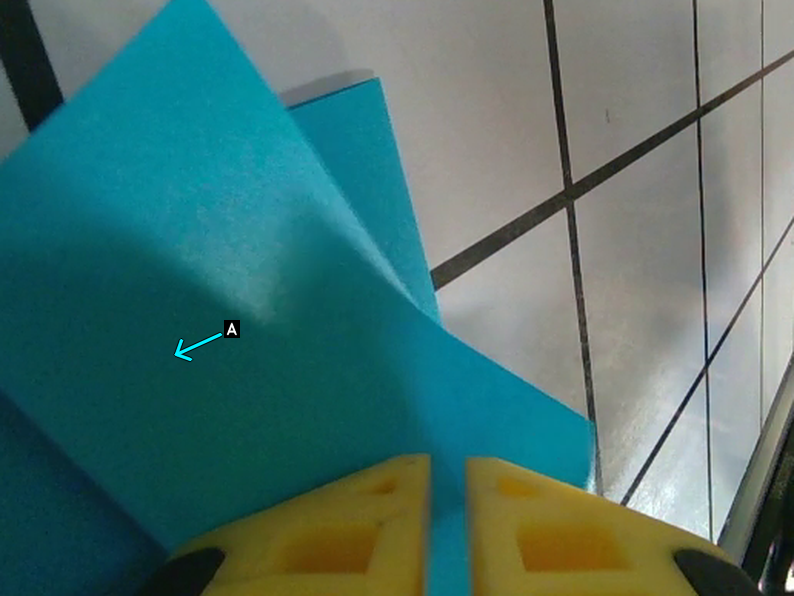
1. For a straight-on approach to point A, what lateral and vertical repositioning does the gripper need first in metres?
0.029 metres to the left, then 0.035 metres up.
